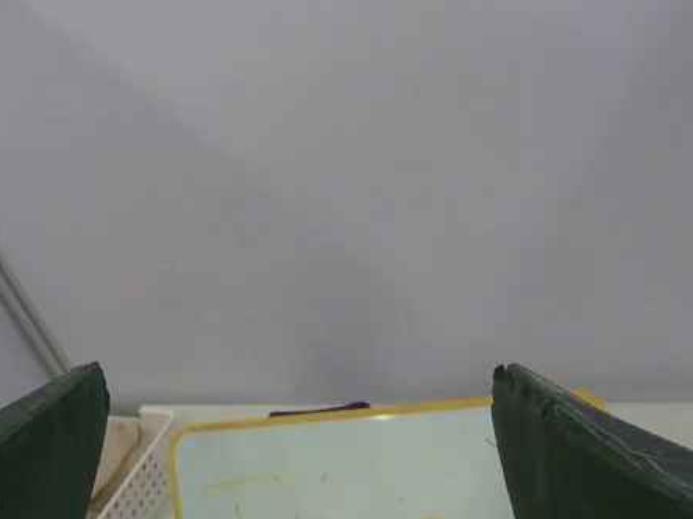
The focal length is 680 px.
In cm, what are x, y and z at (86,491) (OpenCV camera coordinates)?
(-5.3, 4.7, 13.1)

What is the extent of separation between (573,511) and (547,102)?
58.8cm

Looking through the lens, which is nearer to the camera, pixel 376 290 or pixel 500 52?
pixel 500 52

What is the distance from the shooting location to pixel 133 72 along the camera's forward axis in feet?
2.415

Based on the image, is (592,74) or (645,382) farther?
(645,382)

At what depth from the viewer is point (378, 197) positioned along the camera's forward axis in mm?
738

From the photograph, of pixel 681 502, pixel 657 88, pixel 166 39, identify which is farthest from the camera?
pixel 166 39

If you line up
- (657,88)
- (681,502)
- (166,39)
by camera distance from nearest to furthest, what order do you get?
(681,502), (657,88), (166,39)

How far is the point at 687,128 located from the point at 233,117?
0.440 metres

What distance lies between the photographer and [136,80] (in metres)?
0.740

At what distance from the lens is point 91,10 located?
0.711 meters

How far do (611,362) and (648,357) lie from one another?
0.126ft

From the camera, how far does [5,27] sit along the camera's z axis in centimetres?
74.6

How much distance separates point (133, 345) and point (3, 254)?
0.224 metres

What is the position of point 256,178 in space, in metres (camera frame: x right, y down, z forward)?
(-0.103, -0.091, 0.766)

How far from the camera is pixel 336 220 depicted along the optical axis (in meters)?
0.767

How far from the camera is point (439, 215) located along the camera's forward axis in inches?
28.79

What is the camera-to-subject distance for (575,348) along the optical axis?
2.542 ft

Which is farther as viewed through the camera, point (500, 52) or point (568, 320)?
point (568, 320)

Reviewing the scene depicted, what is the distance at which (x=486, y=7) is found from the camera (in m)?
0.615

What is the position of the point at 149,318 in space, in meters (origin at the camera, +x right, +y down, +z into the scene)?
(-0.278, 0.084, 0.929)

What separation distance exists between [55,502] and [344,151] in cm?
62.9

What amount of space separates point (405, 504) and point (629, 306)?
0.371 metres
